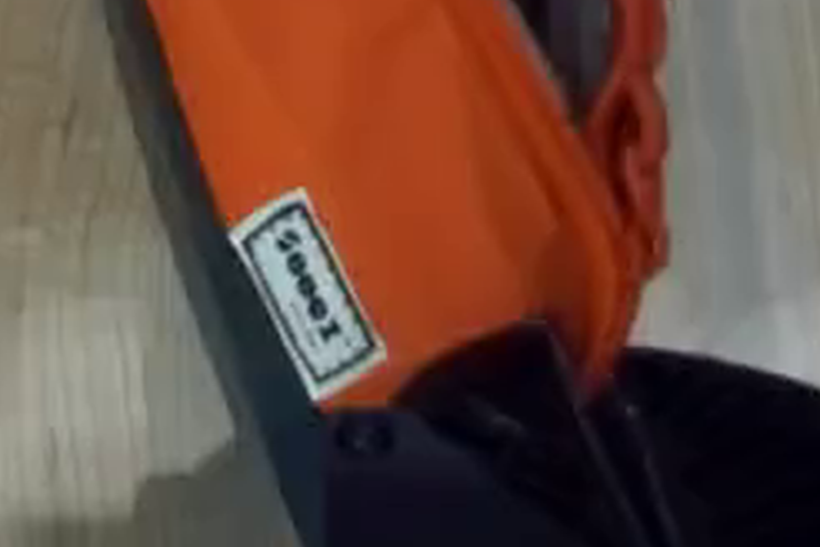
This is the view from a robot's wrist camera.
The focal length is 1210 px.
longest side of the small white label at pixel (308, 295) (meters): 0.035
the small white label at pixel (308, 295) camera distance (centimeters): 21.3
